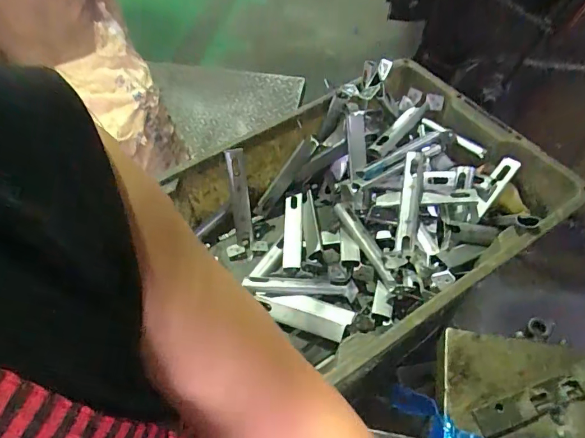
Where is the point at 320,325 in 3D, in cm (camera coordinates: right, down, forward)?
(4.1, 15.3, 61.8)

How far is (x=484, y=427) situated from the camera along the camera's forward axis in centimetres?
41.6

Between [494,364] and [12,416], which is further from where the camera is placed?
[494,364]

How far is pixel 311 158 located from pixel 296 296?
9.80 inches

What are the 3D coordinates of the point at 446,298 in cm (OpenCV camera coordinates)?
(18.8, 9.8, 52.4)

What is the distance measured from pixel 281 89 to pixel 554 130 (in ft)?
2.792

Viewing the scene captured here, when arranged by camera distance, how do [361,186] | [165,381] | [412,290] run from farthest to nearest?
[361,186] > [412,290] > [165,381]

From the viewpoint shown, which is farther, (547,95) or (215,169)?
(547,95)

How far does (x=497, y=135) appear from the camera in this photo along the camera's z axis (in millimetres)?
693

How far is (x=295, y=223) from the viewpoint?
755mm

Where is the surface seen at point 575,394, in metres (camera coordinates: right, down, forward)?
(0.286, 0.177, 0.430)

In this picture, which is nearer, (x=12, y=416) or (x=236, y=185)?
(x=12, y=416)

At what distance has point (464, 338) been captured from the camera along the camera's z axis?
470 mm

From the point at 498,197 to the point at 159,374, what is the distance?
0.661 metres

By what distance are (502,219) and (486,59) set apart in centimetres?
70.4

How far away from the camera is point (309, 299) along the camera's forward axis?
658 mm

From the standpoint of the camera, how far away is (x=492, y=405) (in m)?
0.425

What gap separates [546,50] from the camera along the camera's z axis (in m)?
1.033

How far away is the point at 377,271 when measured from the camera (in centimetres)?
65.5

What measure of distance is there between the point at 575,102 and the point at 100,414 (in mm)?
1373

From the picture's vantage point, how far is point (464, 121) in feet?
2.379

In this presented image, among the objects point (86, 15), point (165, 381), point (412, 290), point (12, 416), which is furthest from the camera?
point (86, 15)

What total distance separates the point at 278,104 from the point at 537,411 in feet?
4.090
